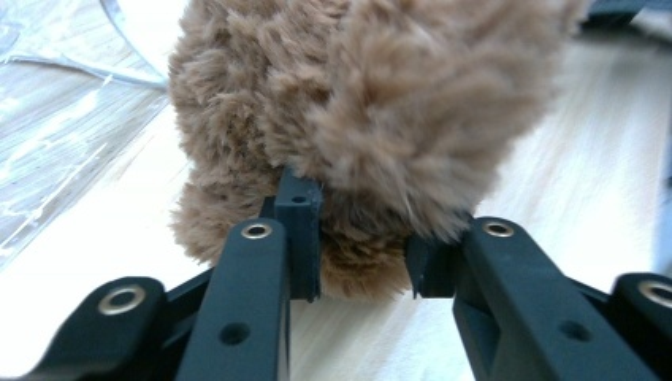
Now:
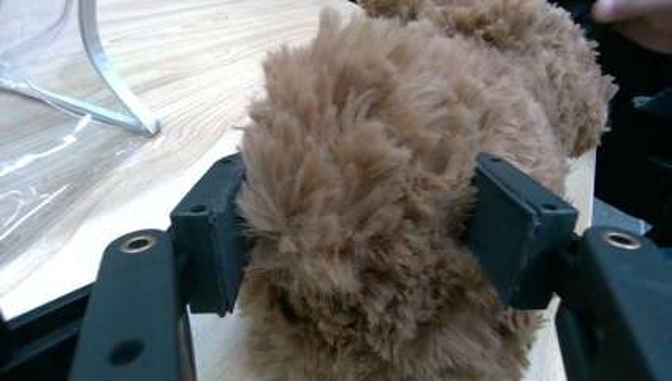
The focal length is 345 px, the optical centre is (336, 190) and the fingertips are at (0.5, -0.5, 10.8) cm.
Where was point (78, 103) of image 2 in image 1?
[112, 70]
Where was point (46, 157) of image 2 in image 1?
[88, 120]
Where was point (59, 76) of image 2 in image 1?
[91, 47]
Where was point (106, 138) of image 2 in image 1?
[139, 99]
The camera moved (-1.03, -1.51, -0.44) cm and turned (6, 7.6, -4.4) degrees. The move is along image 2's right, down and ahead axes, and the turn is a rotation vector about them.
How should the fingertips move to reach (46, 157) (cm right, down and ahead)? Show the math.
In image 1: (88, 120)
Lens distortion: small
Corrected for the turn = (88, 120) rotated by (-6, -7.6, 4.4) degrees = (23, 129)
Parallax in y = 129 - 157 = -28 px
Pixels from centre = 129 - 190 = -61 px
Depth = (focal length · move down - pixels from centre · move ahead) / parallax = (345 · (-1.51) - (-61) · (-0.44)) / (-28) = (-520.95 - 26.84) / (-28) = -547.79 / (-28) = 19.6 cm
Right of the camera = (x - centre x) · depth / focal length = (46 - 336) · 19.6 / 345 = -16.5 cm
Down from the camera = (y - centre y) · depth / focal length = (157 - 190) · 19.6 / 345 = -1.9 cm
From the fingertips = (right, down, depth) - fingertips = (-16.5, -1.9, 19.6) - (0.5, -0.5, 10.8) = (-17.0, -1.4, 8.8) cm
Between the fingers? no
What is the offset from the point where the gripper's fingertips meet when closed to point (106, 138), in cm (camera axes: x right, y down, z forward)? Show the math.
In image 1: (139, 99)
Lens distortion: small
Corrected for the turn = (139, 99) rotated by (-6, -7.6, 4.4) degrees = (86, 113)
Parallax in y = 113 - 138 = -25 px
Pixels from centre = 113 - 190 = -77 px
Depth = (focal length · move down - pixels from centre · move ahead) / parallax = (345 · (-1.51) - (-77) · (-0.44)) / (-25) = (-520.95 - 33.88) / (-25) = -554.83 / (-25) = 22.2 cm
Right of the camera = (x - centre x) · depth / focal length = (106 - 336) · 22.2 / 345 = -14.8 cm
Down from the camera = (y - centre y) · depth / focal length = (138 - 190) · 22.2 / 345 = -3.3 cm
From the fingertips = (right, down, depth) - fingertips = (-14.8, -3.3, 22.2) - (0.5, -0.5, 10.8) = (-15.3, -2.8, 11.4) cm
Between the fingers? no
